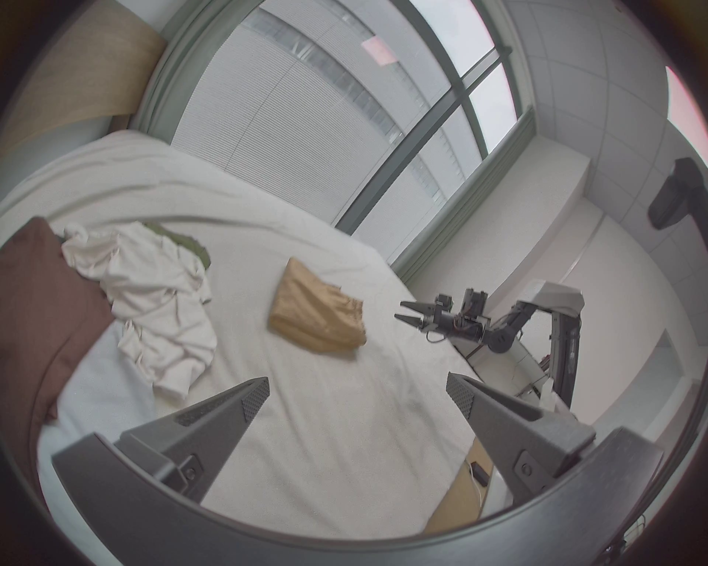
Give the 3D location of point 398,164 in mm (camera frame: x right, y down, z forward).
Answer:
(342, -899, 1279)

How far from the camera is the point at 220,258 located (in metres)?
0.386

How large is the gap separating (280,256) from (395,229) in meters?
1.403

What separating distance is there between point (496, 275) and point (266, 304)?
2.071 metres

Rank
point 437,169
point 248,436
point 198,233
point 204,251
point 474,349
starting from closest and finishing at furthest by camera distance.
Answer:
point 248,436 → point 204,251 → point 198,233 → point 437,169 → point 474,349

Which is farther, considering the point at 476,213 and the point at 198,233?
the point at 476,213

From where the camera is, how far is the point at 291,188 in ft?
3.819

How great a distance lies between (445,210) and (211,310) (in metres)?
1.984

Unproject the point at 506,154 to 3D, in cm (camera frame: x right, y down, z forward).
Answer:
(165.3, -139.7, 145.7)

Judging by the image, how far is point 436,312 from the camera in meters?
0.401

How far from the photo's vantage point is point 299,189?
3.945ft

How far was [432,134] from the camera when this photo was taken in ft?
3.853

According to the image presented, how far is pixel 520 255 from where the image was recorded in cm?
151.8

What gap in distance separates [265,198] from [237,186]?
0.156 m

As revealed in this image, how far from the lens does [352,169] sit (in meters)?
1.283

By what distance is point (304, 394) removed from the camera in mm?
296

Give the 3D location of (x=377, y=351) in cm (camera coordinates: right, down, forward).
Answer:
(6.9, 19.5, 52.6)

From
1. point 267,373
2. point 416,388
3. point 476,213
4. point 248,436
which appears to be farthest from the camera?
point 476,213

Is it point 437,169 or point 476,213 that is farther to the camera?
point 476,213

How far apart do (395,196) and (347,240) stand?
2.008 feet

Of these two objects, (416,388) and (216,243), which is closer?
(216,243)

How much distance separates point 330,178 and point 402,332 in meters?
1.143

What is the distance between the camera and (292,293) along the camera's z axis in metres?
0.418
